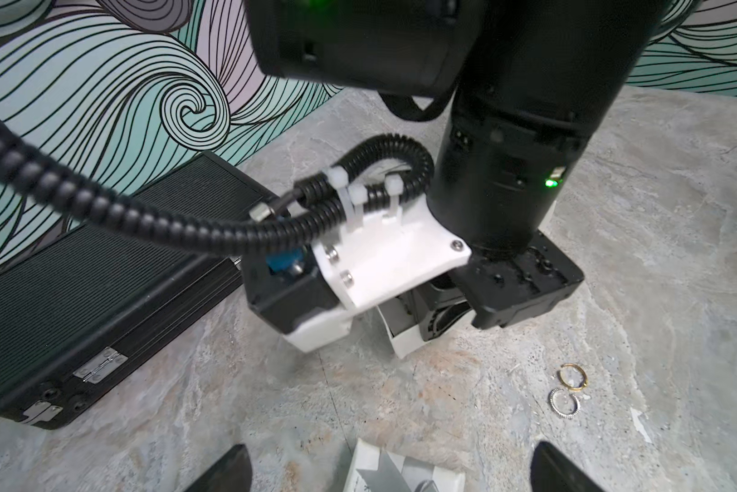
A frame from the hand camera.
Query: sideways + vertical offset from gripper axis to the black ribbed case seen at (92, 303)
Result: 29.1 centimeters left, 6.7 centimeters down.
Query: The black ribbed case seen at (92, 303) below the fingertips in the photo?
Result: No.
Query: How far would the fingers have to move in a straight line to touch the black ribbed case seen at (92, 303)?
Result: 35.6 centimeters.
